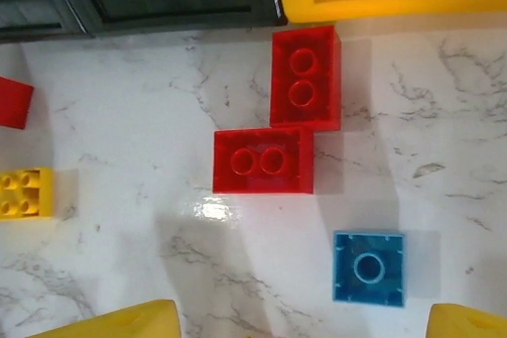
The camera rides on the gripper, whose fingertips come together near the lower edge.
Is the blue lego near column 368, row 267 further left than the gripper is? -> No
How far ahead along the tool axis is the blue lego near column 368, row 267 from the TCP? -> 0.073 metres
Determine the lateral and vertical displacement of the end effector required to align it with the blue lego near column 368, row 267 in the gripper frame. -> Right 0.029 metres, down 0.042 metres
